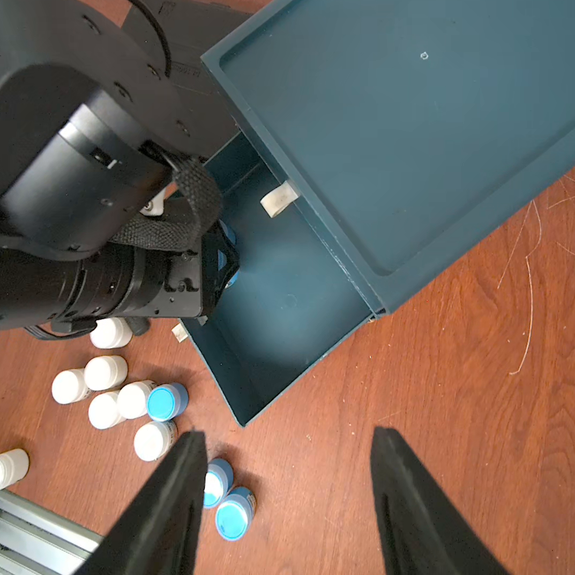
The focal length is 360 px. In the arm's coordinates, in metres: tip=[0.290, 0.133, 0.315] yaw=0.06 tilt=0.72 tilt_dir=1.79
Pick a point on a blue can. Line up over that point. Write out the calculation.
Blue can: at (167, 399)
Where the gripper would land: (335, 372)
Gap right in the image ≈ -0.176 m
Gap up in the image ≈ -0.026 m
Image right, in the arm's axes = (cos(yaw), sin(yaw)) = (cos(0.06), sin(0.06)) = (0.998, 0.060)
Image up, in the arm's axes = (-sin(yaw), cos(yaw)) = (-0.060, 0.998)
Move = gap right × image right + gap up × image up = -0.176 × (0.998, 0.060) + (-0.026) × (-0.060, 0.998) = (-0.174, -0.037) m
Target = tip + move = (0.290, 0.133) + (-0.174, -0.037) = (0.116, 0.096) m
Distance to move = √((-0.174)² + (-0.037)²) = 0.178 m
Lined up already (within 0.02 m)? 0.178 ≥ 0.02, so no
